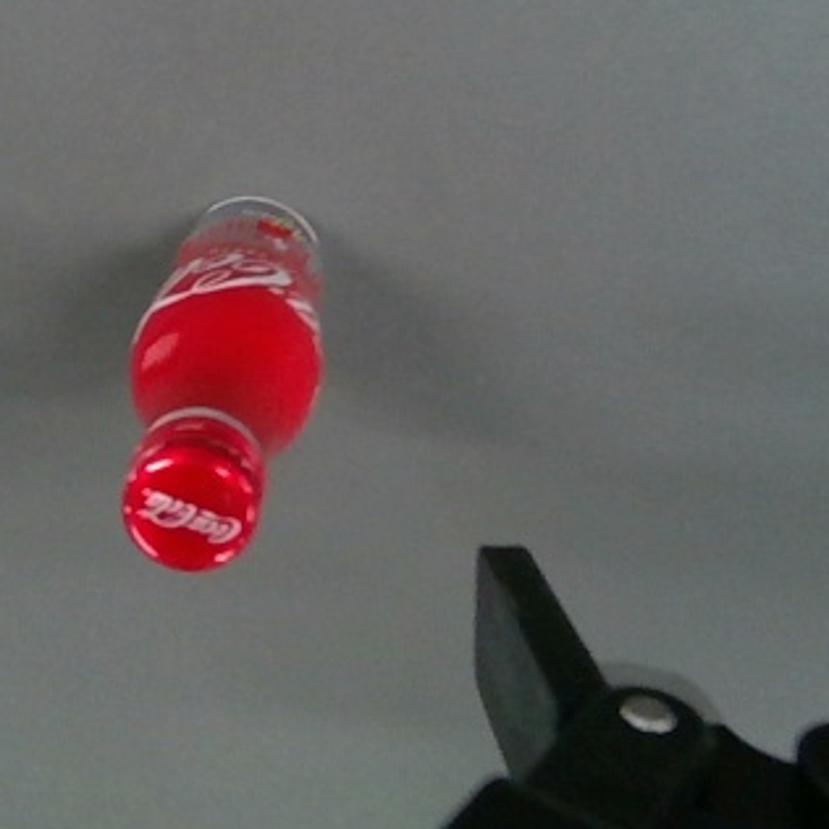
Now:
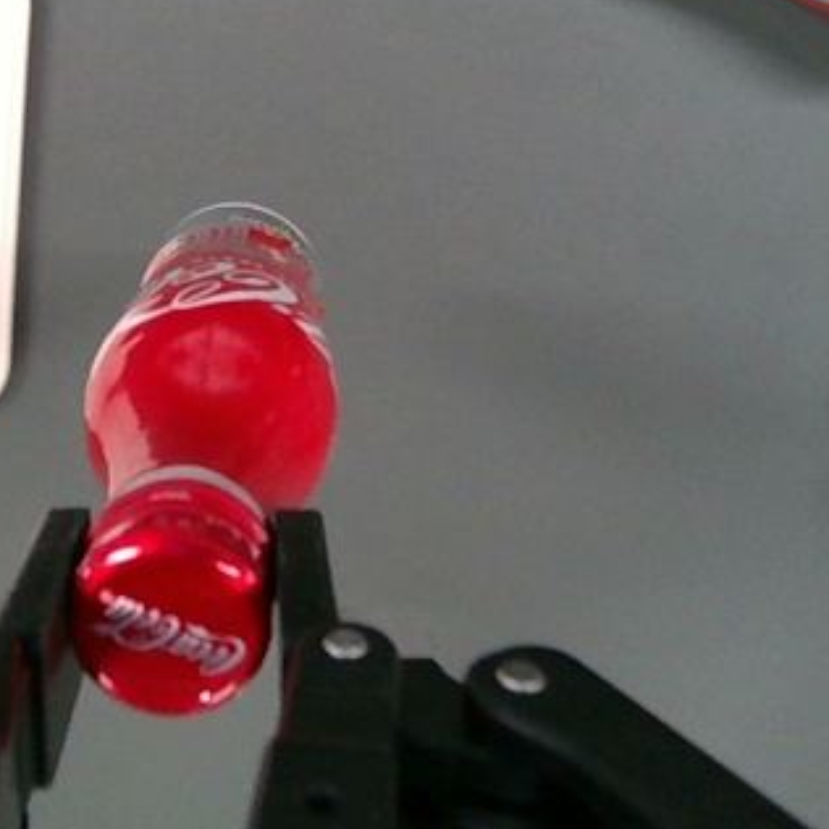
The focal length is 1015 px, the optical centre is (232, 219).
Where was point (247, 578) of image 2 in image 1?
moved
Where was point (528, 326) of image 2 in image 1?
[593, 336]
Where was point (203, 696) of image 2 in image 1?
moved
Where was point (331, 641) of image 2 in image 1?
on the gripper
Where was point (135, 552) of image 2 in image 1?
moved
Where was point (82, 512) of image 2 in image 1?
on the gripper
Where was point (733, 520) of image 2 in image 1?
out of view
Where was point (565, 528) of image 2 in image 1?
[641, 618]
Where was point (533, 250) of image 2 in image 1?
[602, 225]
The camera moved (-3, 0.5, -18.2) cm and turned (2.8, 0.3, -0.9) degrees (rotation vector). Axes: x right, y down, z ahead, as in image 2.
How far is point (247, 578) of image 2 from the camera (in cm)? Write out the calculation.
Match in image 1: it moved, so can't triangulate
Depth by eye ≈ 13.3 cm
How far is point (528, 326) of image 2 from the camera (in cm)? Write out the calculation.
Match in image 1: (593, 336)
Lens distortion: small
Corrected for the turn = (593, 336) rotated by (-2.8, -0.3, 0.9) degrees = (587, 392)
Shift in y = 392 − 326 = 66 px
Pixels from centre = 392 − 219 = 173 px
Depth = (focal length × move down − pixels from centre × move ahead) / shift = (1015 × 0.5 − 173 × (-18.2)) / 66 = (507.5 − (-3148.6)) / 66 = 3656.1 / 66 = 55.4 cm
